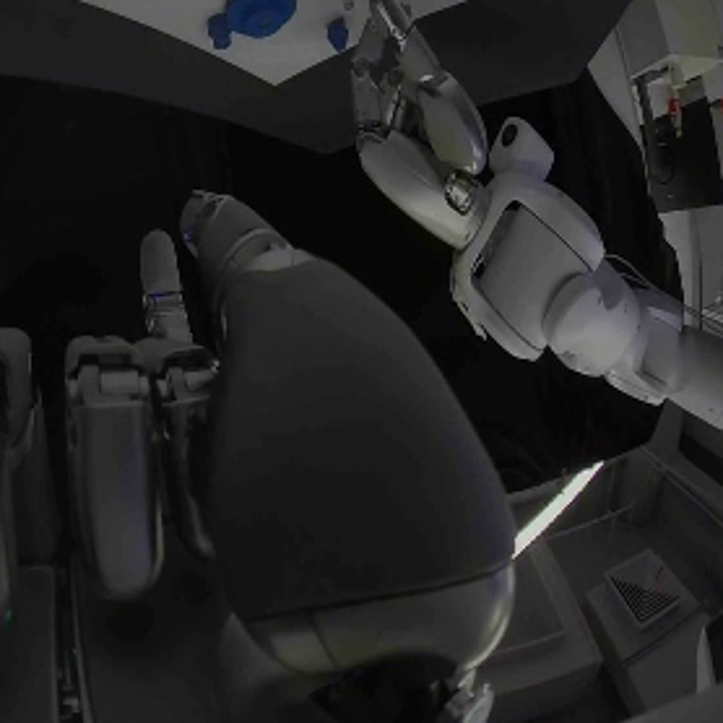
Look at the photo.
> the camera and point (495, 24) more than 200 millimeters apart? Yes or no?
yes
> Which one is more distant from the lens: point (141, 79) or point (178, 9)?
point (141, 79)
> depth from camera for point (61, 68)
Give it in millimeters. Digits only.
184
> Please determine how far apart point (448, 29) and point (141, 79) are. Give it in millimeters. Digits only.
367
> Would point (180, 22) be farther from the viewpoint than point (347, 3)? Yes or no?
no
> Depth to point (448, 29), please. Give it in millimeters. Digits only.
353
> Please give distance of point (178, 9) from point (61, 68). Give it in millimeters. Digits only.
128
